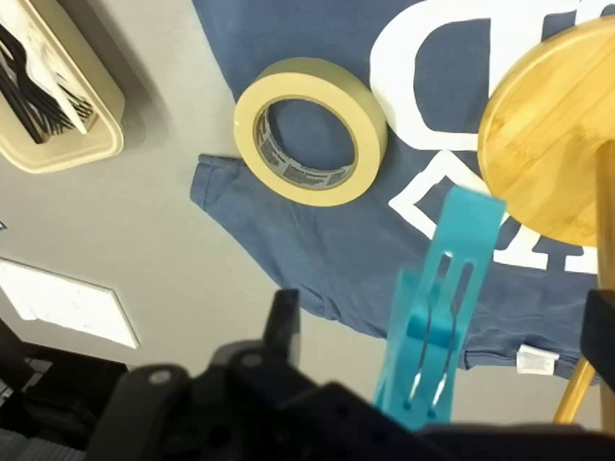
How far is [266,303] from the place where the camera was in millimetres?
608

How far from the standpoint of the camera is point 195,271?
0.615 m

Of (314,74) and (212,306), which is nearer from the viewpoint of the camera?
(314,74)

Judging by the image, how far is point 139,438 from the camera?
0.092m

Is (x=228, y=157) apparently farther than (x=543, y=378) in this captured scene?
No

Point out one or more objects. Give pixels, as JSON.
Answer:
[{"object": "bright blue clip", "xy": [468, 228]}]

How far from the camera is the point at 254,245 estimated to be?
20.52 inches

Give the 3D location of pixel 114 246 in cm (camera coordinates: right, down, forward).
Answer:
(-22.9, 1.9, 64.2)

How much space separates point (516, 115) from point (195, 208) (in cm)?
32.8

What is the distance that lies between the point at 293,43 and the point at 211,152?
0.146 meters

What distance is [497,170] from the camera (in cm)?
35.1

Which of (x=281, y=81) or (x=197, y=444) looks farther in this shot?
(x=281, y=81)

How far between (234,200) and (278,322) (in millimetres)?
362

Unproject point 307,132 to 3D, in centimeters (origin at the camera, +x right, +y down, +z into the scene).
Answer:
(0.0, -7.6, 40.5)

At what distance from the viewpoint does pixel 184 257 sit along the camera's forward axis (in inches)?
23.82

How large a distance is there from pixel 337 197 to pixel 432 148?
0.272ft

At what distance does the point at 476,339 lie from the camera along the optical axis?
49.4cm

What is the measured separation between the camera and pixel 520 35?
29.9 centimetres
